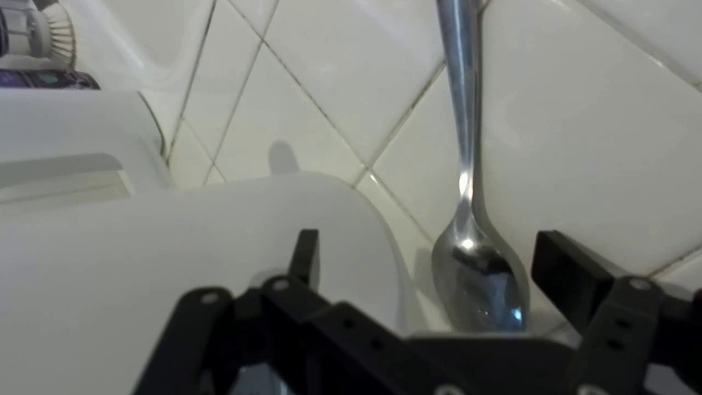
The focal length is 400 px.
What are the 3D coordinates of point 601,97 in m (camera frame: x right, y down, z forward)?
(0.085, -0.034, 0.138)

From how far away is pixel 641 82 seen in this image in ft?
0.42

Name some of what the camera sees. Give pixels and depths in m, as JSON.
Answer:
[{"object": "shiny silver-coloured metal spoon", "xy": [466, 181], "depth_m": 0.175}, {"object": "white tiled worktop", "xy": [592, 137], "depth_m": 0.142}]

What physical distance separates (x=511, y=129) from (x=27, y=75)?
0.48m

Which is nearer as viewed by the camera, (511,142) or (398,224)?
(511,142)

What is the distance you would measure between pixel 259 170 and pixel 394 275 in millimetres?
128

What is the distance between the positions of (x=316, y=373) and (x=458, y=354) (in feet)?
0.11

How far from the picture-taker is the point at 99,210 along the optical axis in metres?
0.15

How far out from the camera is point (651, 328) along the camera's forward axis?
0.09 meters

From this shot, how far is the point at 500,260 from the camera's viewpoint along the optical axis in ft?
0.56

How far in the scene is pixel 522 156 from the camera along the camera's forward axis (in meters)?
0.16

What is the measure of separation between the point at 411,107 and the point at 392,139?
19 millimetres

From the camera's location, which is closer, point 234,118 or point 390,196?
point 390,196

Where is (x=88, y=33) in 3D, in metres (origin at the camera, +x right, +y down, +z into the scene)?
(-0.288, -0.180, 0.438)

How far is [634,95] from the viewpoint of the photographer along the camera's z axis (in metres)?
0.13

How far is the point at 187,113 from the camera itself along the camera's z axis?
0.33 m

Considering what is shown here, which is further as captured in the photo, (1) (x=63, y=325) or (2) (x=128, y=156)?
(2) (x=128, y=156)

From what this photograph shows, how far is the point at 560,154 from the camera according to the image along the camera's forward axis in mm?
149
